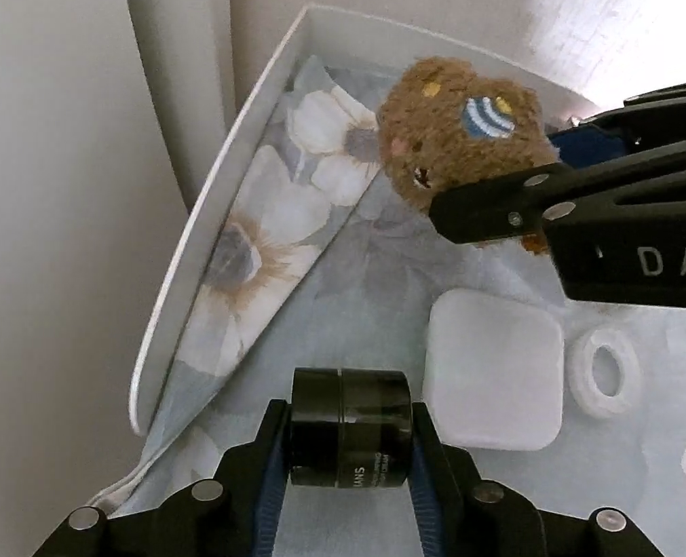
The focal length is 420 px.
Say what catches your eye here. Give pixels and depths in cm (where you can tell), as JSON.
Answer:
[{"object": "white tape ring", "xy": [608, 371]}, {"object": "plush", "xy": [456, 130]}, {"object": "white rounded case", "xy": [494, 368], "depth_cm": 15.2}, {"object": "black cylindrical jar", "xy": [348, 408], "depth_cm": 11.0}, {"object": "white box", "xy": [212, 218], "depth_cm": 16.9}]

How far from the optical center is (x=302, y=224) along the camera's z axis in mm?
185

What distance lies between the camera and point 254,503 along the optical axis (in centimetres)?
7.2

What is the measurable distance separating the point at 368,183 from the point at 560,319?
11.5 centimetres

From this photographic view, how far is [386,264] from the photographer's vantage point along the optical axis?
0.606ft

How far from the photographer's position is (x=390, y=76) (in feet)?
0.768

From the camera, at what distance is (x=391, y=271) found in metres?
0.184

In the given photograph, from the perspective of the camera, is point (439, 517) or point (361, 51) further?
point (361, 51)

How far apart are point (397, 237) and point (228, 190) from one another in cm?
7.9

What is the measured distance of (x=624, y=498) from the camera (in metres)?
0.151

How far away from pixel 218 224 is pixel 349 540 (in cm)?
14.1

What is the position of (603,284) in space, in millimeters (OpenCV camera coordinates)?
(64, -1, 88)

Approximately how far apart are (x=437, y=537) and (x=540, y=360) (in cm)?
10.9

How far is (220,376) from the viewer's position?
152mm

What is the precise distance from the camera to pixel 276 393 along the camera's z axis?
0.155 m

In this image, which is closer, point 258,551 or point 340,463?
point 258,551

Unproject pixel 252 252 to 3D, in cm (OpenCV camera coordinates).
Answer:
(-3.9, -1.2, 17.5)

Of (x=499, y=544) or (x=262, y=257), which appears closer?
(x=499, y=544)
